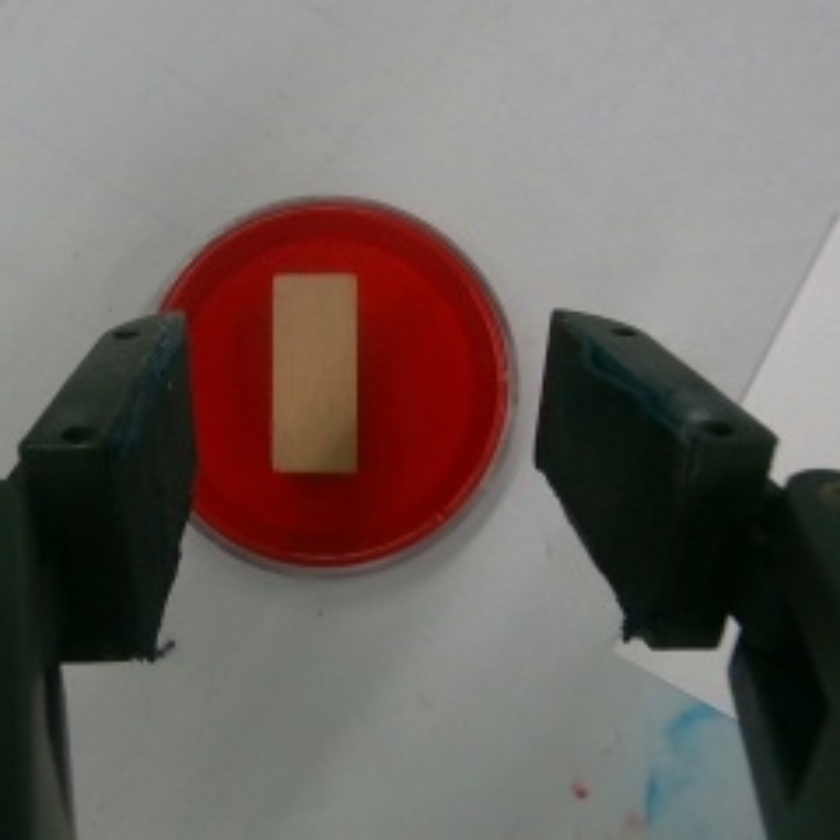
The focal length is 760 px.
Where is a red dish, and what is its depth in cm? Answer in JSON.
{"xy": [327, 523], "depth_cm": 15.9}
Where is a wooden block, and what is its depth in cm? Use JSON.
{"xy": [316, 302], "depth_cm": 13.7}
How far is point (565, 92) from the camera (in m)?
0.17
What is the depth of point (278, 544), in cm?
15.8
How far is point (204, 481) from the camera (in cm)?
16.0
